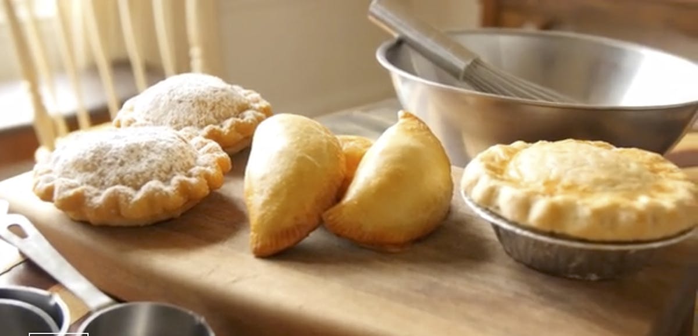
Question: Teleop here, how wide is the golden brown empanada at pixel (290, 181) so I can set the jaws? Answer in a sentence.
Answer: The width across the golden brown empanada at pixel (290, 181) works out to 0.057 meters.

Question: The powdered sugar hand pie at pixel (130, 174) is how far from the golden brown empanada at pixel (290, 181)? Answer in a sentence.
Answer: Measured point to point, the golden brown empanada at pixel (290, 181) and the powdered sugar hand pie at pixel (130, 174) are 0.107 meters apart.

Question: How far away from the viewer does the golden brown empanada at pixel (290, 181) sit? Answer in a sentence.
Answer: The golden brown empanada at pixel (290, 181) appears at a camera distance of 0.722 meters.

